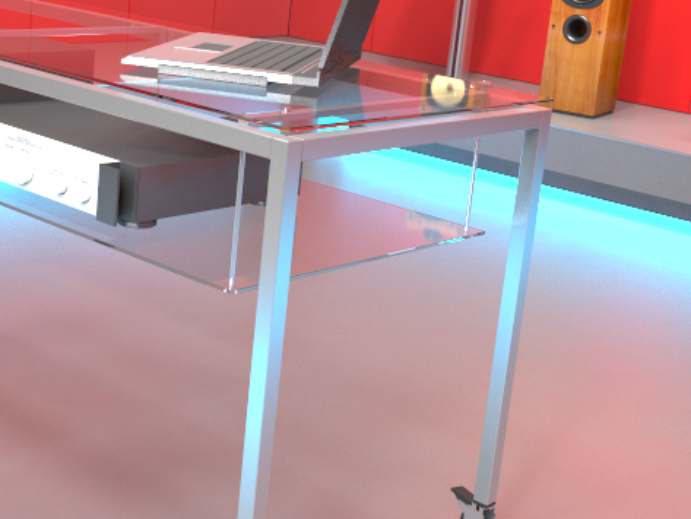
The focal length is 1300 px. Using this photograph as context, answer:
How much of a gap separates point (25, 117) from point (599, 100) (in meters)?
2.97

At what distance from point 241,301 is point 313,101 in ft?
4.76

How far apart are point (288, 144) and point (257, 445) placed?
0.36 metres

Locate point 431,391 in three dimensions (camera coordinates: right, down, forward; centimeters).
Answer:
(17, 26, 260)

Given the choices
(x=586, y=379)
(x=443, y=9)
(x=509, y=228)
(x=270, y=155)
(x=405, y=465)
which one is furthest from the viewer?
(x=443, y=9)

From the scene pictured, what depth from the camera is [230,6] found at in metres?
5.71

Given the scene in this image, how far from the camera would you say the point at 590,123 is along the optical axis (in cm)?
444

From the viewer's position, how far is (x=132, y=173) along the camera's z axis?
1.68 meters

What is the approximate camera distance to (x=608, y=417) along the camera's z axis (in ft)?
8.46

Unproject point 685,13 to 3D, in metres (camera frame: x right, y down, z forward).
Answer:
(1.24, -0.90, 4.81)

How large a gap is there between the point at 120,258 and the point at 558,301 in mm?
1098

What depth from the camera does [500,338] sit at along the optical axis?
1.91 m

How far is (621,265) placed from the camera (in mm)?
3678

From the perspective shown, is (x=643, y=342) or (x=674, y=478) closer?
(x=674, y=478)

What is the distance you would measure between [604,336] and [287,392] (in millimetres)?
894

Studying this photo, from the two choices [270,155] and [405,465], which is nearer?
[270,155]

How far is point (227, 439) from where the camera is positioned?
89.5 inches

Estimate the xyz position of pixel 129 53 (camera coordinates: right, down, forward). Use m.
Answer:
(-0.31, -0.30, 1.85)

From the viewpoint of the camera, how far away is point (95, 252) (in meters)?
3.25

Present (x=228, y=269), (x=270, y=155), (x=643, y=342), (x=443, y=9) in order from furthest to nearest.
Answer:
(x=443, y=9)
(x=643, y=342)
(x=228, y=269)
(x=270, y=155)

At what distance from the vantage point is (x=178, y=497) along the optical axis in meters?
2.04

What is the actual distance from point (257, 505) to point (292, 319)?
1.40 meters

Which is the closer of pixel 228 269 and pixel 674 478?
pixel 228 269
